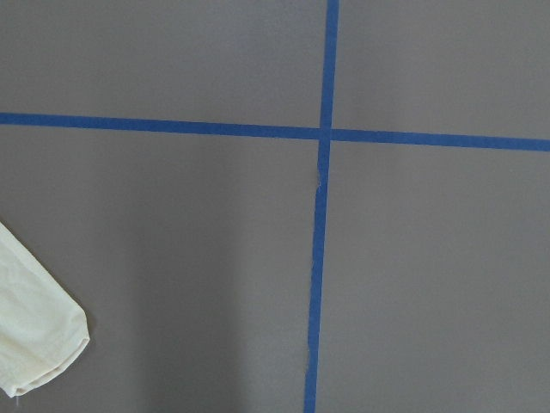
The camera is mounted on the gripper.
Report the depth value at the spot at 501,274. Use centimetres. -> 34.0 cm
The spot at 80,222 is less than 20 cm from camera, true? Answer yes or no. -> no
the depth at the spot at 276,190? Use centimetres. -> 33.9 cm
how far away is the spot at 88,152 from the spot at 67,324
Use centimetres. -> 14.8 cm
